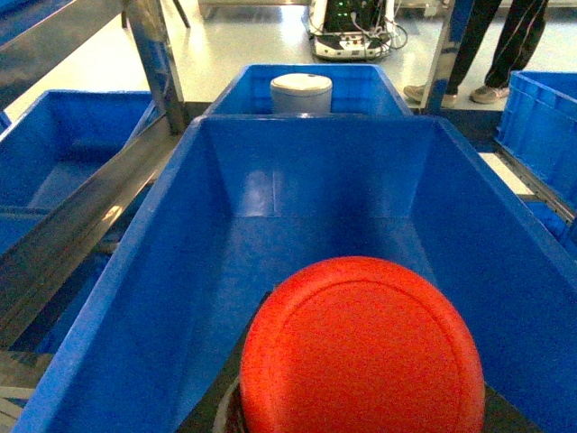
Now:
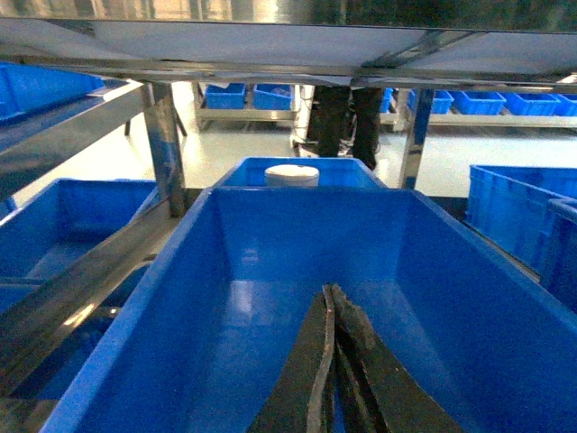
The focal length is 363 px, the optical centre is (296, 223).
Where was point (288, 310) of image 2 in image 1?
[292, 253]
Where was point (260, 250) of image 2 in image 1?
[261, 186]
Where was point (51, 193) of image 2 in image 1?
[43, 108]
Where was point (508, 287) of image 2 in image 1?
[543, 267]
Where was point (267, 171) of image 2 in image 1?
[272, 84]
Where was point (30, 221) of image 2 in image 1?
[25, 139]
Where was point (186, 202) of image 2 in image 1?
[186, 118]
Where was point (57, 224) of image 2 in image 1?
[55, 142]
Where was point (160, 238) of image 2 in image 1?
[160, 161]
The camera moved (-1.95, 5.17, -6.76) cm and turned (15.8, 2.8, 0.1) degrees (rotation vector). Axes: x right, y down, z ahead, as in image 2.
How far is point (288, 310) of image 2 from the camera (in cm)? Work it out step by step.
Same point in image 1: (292, 253)
Lens distortion: small
Without the rotation = (292, 253) rotated by (-15.8, -2.8, -0.1) degrees = (273, 359)
Parallax in y = 359 - 310 = 49 px
Pixels from centre = 359 - 223 = 136 px
Depth = (focal length * move down - pixels from centre * move ahead) / parallax = (363 * 5.17 - 136 * (-6.76)) / 49 = (1876.71 - (-919.36)) / 49 = 2796.07 / 49 = 57.1 cm
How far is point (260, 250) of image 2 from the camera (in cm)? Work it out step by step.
Same point in image 1: (261, 186)
Lens distortion: small
Without the rotation = (261, 186) rotated by (-15.8, -2.8, -0.1) degrees = (242, 287)
Parallax in y = 287 - 250 = 37 px
Pixels from centre = 287 - 223 = 64 px
Depth = (focal length * move down - pixels from centre * move ahead) / parallax = (363 * 5.17 - 64 * (-6.76)) / 37 = (1876.71 - (-432.64)) / 37 = 2309.35 / 37 = 62.4 cm
